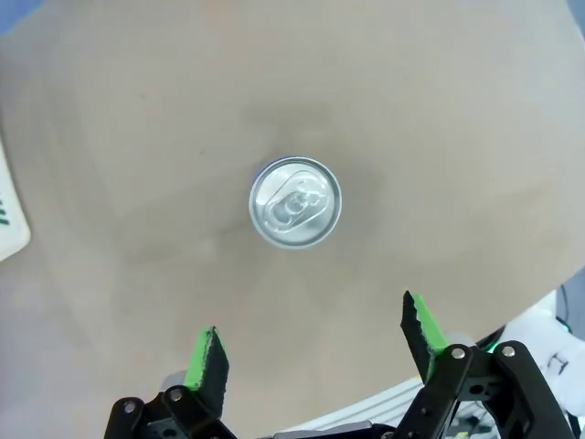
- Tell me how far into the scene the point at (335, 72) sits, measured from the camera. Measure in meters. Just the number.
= 0.292
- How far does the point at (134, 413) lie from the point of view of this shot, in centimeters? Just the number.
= 7.8
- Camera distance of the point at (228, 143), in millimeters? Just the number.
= 294
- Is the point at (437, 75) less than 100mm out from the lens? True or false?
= False
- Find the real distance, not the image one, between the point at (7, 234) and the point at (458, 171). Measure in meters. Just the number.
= 0.483
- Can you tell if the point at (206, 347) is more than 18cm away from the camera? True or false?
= False
